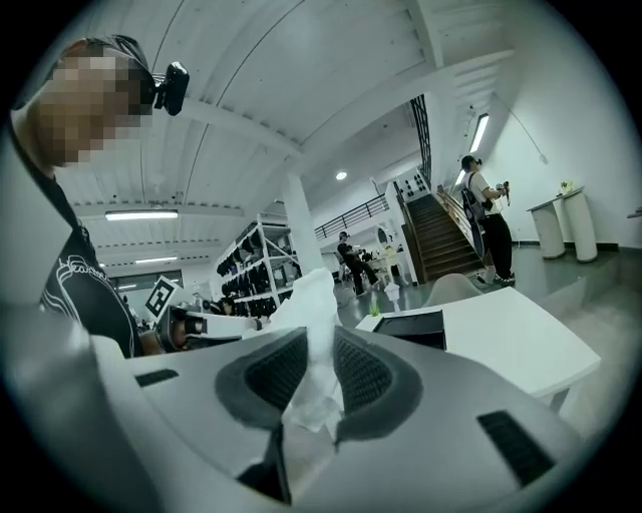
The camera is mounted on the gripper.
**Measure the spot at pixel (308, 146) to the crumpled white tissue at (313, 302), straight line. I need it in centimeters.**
221 centimeters

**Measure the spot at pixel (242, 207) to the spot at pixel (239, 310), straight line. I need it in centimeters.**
203 centimeters

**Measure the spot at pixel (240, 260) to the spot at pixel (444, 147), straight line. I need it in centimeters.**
422 centimeters

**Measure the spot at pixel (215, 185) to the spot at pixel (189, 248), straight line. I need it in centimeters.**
261 centimeters

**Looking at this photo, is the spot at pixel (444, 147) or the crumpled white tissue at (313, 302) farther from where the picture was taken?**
the spot at pixel (444, 147)

